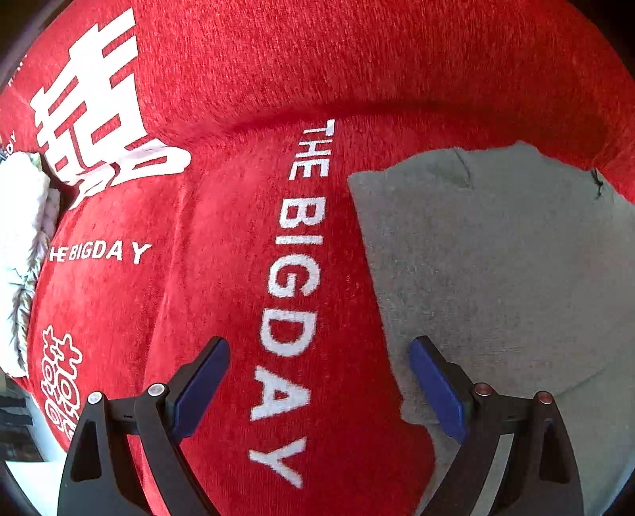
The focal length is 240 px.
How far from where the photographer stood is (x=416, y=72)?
0.140 metres

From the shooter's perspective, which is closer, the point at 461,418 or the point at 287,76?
the point at 461,418

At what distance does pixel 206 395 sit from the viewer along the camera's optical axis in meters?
0.086

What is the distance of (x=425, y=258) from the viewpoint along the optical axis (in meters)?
0.140

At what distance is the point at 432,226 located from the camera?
0.476 feet

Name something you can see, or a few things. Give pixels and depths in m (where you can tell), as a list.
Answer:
- small grey garment [496,270]: 0.127 m
- white fringed cloth [24,246]
- red plush cover [222,246]

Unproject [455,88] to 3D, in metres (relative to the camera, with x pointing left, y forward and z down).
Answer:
(-0.118, 0.143, -0.158)

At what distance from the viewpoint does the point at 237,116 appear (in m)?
0.202

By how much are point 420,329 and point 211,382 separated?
0.110 metres

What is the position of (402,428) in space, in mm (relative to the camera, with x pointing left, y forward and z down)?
(-46, 110, 87)

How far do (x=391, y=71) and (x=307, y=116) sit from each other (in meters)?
0.090

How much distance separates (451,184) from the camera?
15.4 centimetres

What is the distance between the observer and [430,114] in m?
0.177

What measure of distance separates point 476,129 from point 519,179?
0.219 feet

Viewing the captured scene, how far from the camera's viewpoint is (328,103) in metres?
0.184

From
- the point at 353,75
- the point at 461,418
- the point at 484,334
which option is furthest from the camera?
the point at 353,75

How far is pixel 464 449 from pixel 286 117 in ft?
0.854

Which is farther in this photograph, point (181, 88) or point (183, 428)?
point (181, 88)
